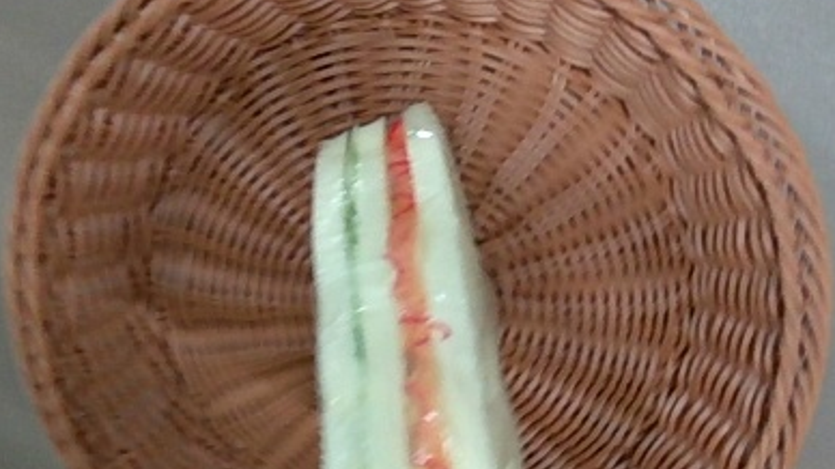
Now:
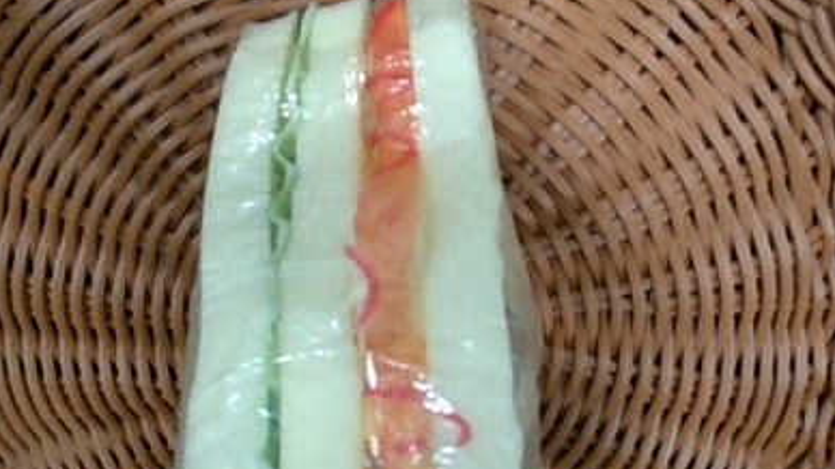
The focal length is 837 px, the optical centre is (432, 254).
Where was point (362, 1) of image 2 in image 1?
[381, 122]
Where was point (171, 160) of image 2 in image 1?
[288, 219]
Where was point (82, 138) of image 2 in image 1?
[237, 212]
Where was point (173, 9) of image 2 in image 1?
[278, 136]
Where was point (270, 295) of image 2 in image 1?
[351, 282]
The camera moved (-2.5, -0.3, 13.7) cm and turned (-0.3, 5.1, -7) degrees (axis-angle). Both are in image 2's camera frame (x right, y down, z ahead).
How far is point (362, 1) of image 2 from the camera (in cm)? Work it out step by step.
Same point in image 1: (381, 122)
Lens distortion: small
Corrected for the turn = (381, 122) rotated by (0.3, -5.1, 7) degrees = (323, 107)
Parallax in y = 107 - 1 = 106 px
Pixels from centre = 107 - 254 = -147 px
Depth = (focal length * move down - pixels from centre * move ahead) / parallax = (837 * (-0.3) - (-147) * 13.7) / 106 = (-251.1 - (-2013.9)) / 106 = 1762.8 / 106 = 16.6 cm
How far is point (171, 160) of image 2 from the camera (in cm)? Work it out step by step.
Same point in image 1: (288, 219)
Lens distortion: small
Corrected for the turn = (288, 219) rotated by (0.3, -5.1, 7) degrees = (216, 192)
Parallax in x = 216 - 171 = 45 px
Pixels from centre = 216 - 432 = -216 px
Depth = (focal length * move right - pixels from centre * move ahead) / parallax = (837 * (-2.5) - (-216) * 13.7) / 45 = (-2092.5 - (-2959.2)) / 45 = 866.7 / 45 = 19.3 cm
